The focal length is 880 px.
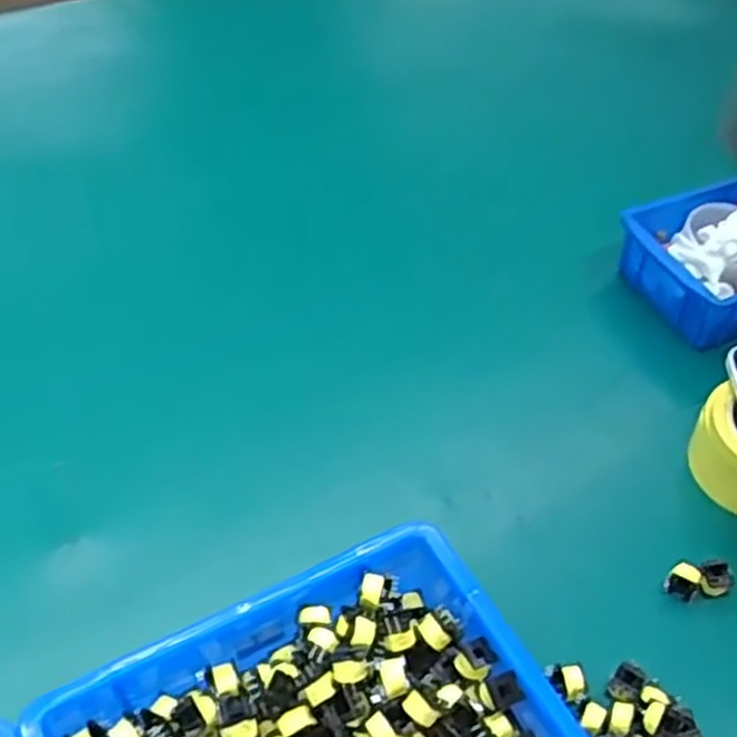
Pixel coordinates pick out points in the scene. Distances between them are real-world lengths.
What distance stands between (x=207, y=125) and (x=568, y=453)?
490 mm

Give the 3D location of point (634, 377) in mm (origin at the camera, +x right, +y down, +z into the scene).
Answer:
(236, 8, 767)

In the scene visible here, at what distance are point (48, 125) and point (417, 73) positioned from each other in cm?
36.3

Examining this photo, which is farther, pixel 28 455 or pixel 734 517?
pixel 28 455

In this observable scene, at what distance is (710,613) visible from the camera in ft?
1.792

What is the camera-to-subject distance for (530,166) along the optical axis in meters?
0.875

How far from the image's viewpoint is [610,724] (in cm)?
48.2

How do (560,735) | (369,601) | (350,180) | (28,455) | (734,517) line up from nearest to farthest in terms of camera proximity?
(560,735) < (369,601) < (734,517) < (28,455) < (350,180)

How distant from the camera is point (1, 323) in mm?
773

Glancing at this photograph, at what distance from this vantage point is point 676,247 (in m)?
0.720

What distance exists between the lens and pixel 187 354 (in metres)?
0.788

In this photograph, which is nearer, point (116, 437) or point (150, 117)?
point (116, 437)

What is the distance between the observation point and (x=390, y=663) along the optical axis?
1.462ft

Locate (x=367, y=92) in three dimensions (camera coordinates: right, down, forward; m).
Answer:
(0.002, -0.282, 0.938)

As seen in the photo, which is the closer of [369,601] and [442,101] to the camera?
[369,601]

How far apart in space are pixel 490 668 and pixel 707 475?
0.780ft

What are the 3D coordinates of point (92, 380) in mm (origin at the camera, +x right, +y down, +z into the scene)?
(-234, 12, 782)

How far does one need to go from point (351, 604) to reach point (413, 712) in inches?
3.11

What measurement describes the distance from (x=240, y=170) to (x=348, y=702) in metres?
0.550

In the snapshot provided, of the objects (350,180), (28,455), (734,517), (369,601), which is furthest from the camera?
(350,180)

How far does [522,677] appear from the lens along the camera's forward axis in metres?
0.454

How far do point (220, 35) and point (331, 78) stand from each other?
0.137 meters

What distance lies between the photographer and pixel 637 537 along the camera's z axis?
58.2cm
